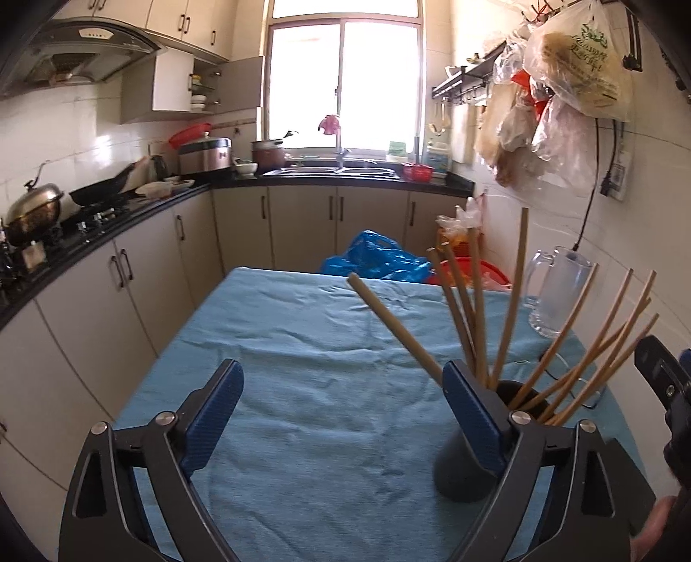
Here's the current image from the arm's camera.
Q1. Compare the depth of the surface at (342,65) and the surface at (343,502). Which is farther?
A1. Probably the surface at (342,65).

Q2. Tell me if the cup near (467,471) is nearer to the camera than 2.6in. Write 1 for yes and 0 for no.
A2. 0

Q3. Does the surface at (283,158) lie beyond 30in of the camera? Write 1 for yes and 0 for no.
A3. 1

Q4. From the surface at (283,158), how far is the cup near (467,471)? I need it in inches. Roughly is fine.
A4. The distance is about 73in.

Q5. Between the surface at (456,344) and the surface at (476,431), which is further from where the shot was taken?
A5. The surface at (456,344), by depth.

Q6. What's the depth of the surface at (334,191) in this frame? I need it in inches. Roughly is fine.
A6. Looks like 51in.

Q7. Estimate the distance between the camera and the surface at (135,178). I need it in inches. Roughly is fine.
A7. Approximately 45in.

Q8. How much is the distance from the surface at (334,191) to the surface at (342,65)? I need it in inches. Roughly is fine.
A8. Roughly 43in in a straight line.

